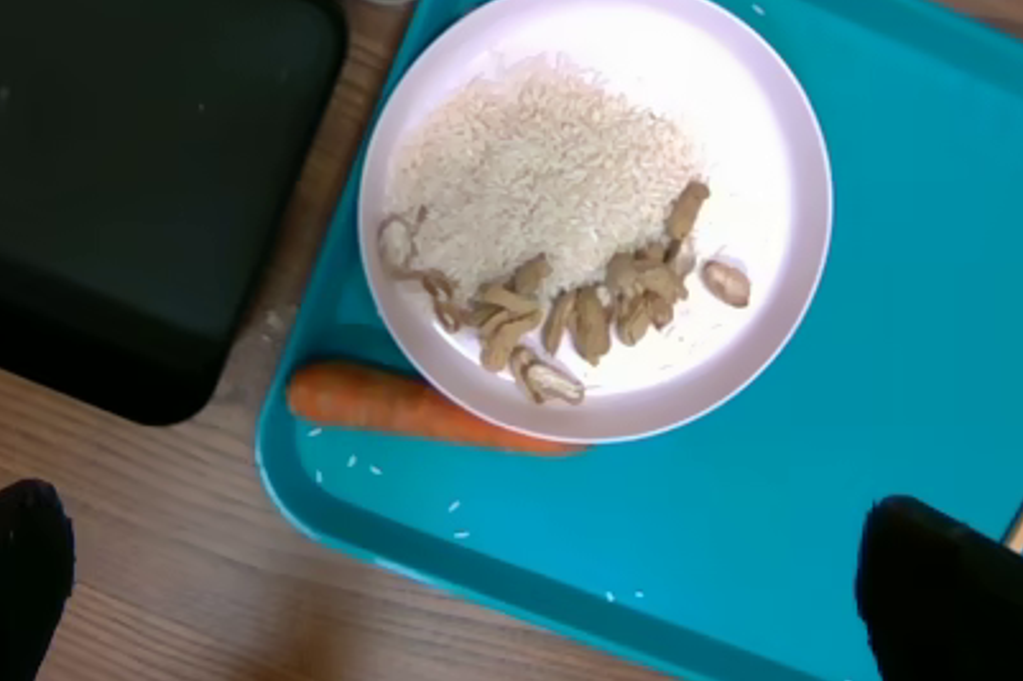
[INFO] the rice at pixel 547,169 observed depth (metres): 0.334
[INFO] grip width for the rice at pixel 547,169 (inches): 3.9
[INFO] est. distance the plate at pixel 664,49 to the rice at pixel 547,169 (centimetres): 6.6
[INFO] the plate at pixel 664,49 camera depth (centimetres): 32.8
